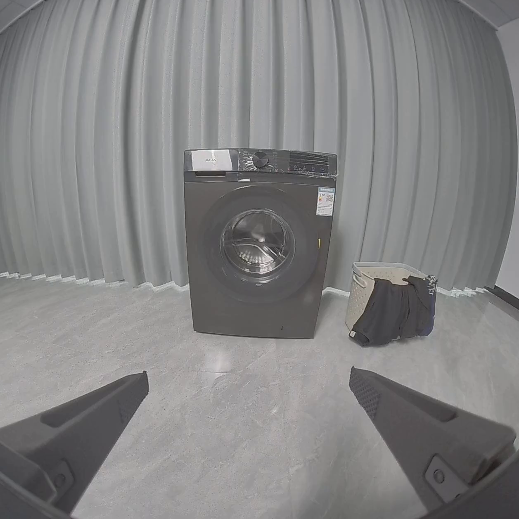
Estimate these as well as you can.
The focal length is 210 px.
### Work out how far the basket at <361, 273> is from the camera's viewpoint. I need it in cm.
about 94.7 centimeters

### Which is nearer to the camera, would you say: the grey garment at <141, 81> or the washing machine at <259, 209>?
the washing machine

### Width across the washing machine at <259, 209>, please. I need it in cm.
about 58.7 centimeters

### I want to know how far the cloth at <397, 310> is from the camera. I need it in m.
about 0.829 meters

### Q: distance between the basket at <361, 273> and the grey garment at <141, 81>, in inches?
about 68.7 inches

